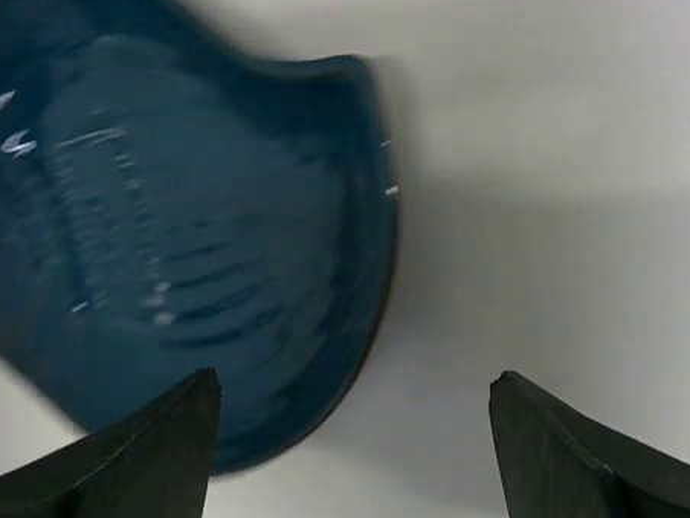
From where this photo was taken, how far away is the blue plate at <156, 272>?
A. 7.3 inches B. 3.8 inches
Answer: A
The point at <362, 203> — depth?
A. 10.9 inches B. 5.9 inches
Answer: B
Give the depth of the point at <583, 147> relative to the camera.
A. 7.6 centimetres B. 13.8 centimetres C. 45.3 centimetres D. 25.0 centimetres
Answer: B
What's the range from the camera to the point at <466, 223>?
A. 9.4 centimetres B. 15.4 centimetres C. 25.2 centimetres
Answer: B
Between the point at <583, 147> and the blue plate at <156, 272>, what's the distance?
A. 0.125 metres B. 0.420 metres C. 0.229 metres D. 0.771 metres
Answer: A
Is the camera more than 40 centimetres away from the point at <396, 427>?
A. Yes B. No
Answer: B
